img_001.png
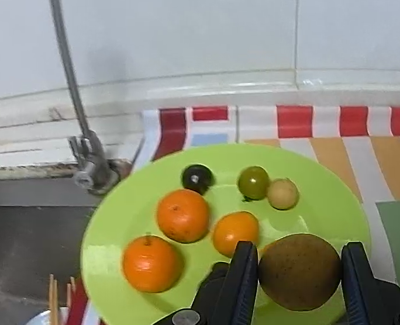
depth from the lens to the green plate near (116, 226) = 289 millimetres
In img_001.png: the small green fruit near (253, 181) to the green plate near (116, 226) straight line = 120 millimetres
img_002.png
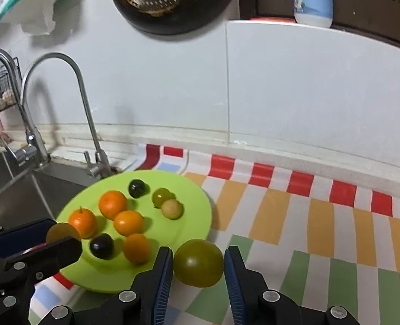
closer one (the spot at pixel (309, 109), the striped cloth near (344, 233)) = The striped cloth near (344, 233)
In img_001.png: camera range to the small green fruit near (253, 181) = 293 millimetres
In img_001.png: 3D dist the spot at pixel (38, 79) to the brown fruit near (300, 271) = 433 millimetres
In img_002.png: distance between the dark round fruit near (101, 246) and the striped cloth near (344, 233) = 302 millimetres
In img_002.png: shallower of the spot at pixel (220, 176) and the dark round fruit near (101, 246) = The dark round fruit near (101, 246)
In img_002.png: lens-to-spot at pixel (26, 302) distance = 72 millimetres
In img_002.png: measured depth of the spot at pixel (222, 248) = 249 millimetres
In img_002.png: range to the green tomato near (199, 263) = 112 millimetres
